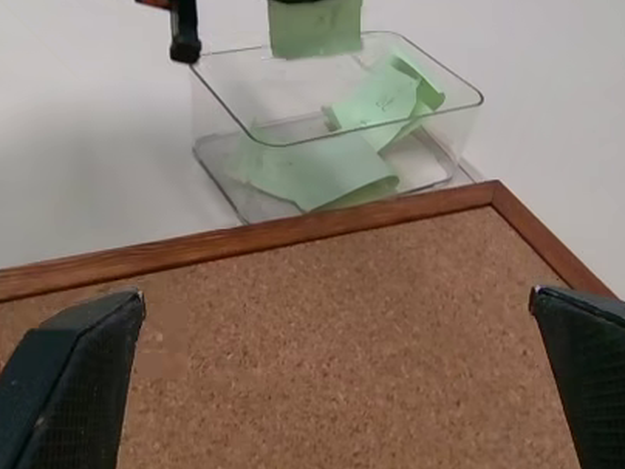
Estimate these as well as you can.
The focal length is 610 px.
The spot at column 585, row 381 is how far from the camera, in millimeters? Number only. 88
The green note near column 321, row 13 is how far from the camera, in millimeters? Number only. 313
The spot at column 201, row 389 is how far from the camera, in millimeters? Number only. 240
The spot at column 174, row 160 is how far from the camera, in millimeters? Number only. 373
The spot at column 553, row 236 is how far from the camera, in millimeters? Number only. 339
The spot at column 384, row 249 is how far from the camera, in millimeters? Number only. 321
